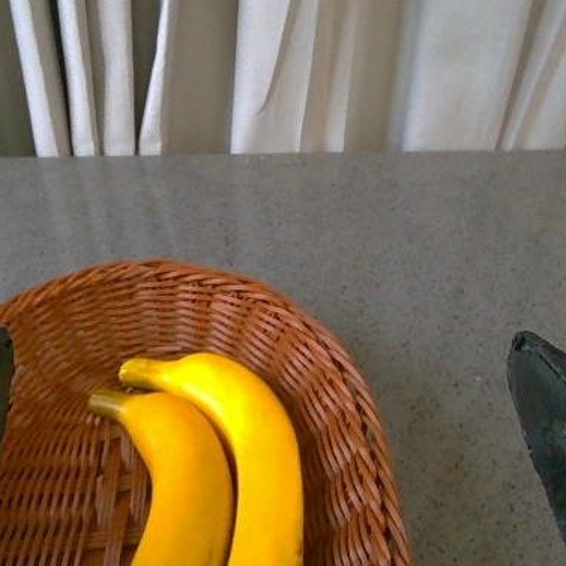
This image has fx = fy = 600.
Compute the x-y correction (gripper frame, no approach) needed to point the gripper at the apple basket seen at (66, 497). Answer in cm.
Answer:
left: 8.4 cm / down: 21.3 cm
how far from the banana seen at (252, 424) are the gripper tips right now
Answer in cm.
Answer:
21.6 cm
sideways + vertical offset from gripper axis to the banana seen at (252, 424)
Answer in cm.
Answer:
right: 1.2 cm / down: 17.2 cm
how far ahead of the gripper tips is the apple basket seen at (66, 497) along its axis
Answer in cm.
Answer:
11.7 cm
